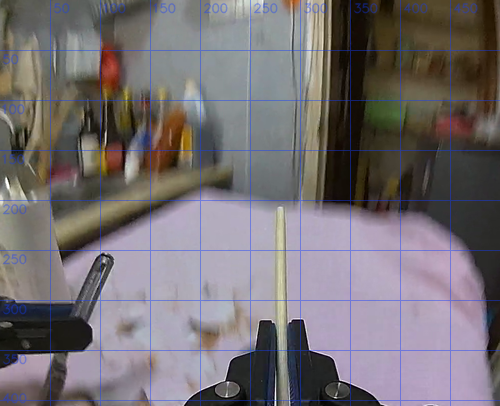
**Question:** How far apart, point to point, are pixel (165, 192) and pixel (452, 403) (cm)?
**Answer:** approximately 65.2 centimeters

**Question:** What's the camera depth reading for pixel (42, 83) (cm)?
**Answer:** approximately 74.9 centimeters

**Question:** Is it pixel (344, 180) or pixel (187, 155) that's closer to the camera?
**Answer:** pixel (187, 155)

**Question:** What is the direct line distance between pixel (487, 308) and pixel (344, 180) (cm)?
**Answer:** approximately 94.6 centimeters

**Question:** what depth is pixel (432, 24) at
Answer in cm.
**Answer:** approximately 152.9 centimeters

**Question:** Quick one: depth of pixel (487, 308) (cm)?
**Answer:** approximately 92.7 centimeters

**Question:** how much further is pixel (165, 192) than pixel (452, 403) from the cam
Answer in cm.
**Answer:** approximately 53.8 centimeters

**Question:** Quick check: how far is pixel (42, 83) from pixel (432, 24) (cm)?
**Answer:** approximately 211.6 centimeters

